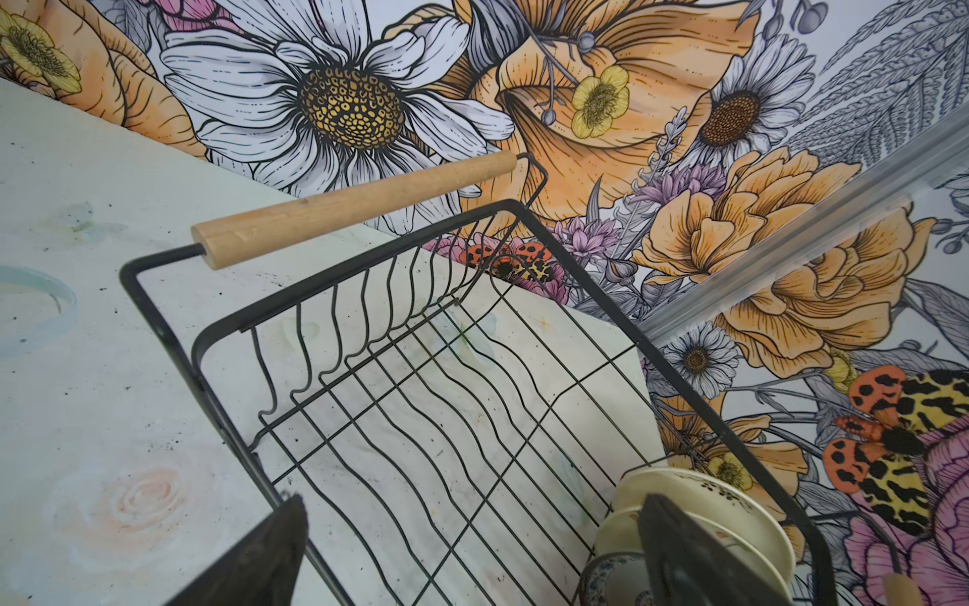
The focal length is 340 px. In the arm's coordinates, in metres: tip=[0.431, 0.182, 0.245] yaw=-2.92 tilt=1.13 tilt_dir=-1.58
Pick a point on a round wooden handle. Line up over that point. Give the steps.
Round wooden handle: pixel (357, 202)
Spot straight below the gripper: (341, 554)
Offset right in the picture ≈ -0.051 m, ignoring height (the point only appears right of the landing spot because of the viewpoint)
Offset up in the picture ≈ 0.147 m
Picture right, in the arm's axes = (cos(yaw), sin(yaw)) = (cos(-2.92), sin(-2.92)) = (-0.976, -0.220)
Picture up, in the arm's axes = (-sin(yaw), cos(yaw)) = (0.220, -0.976)
Move = offset right × picture right + offset up × picture up = -0.051 × (-0.976, -0.220) + 0.147 × (0.220, -0.976) = (0.082, -0.132) m
Goal = tip + move = (0.431, 0.182) + (0.082, -0.132) = (0.513, 0.050) m
Length of the move = √(0.082² + (-0.132)²) = 0.155 m
Lined up before moving (within 0.02 m)? 0.155 ≥ 0.02, so no
